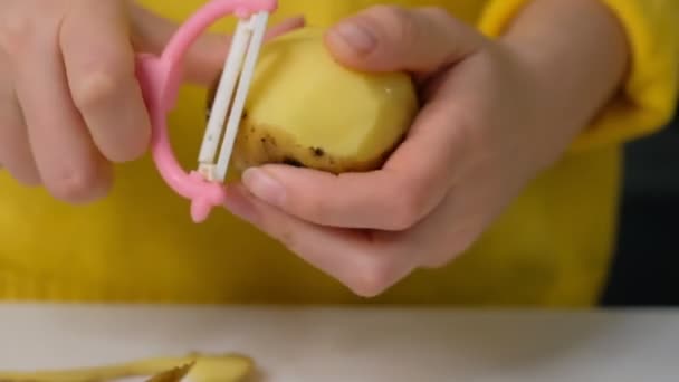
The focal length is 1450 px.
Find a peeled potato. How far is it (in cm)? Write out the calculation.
Position in the image: (319, 110)
Edges: (210, 101), (413, 116)
Size in pixels = sqrt((413 - 210)**2 + (116 - 101)**2) = 204 px
Real size ~ 7.1 cm
Distance = focal length * real size / size in pixels = 1450 * 7.1 / 204 = 50.5 cm
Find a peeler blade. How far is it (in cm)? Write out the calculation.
Position in the image: (229, 101)
Edges: (207, 179), (256, 13)
Size in pixels = sqrt((256 - 207)**2 + (179 - 13)**2) = 173 px
Real size ~ 5.9 cm
Distance = focal length * real size / size in pixels = 1450 * 5.9 / 173 = 49.5 cm
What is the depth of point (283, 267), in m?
0.692
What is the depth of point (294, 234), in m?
0.518
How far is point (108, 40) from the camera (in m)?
0.499
